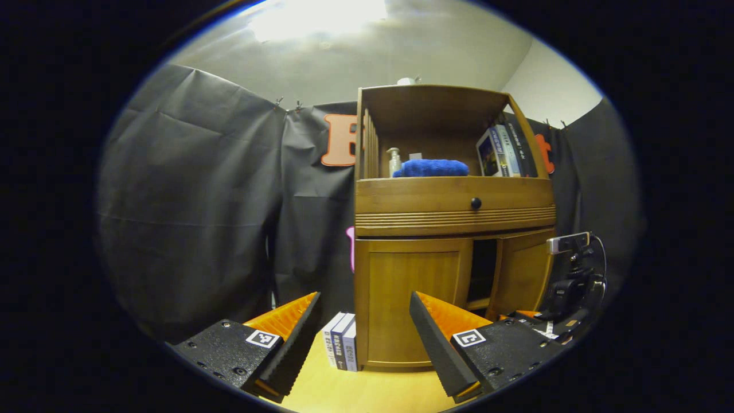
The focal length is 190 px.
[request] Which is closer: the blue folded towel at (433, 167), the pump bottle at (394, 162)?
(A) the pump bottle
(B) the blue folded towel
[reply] (B)
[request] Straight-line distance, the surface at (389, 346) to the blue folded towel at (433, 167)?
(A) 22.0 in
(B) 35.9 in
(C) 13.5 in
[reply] (A)
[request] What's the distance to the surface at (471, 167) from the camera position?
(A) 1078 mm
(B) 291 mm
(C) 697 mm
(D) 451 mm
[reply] (C)
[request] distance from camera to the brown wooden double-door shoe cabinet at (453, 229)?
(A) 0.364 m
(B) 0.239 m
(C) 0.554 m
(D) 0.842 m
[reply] (A)
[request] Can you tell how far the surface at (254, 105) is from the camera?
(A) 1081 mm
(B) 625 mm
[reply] (B)
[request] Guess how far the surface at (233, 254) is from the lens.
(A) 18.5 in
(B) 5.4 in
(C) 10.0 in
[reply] (A)
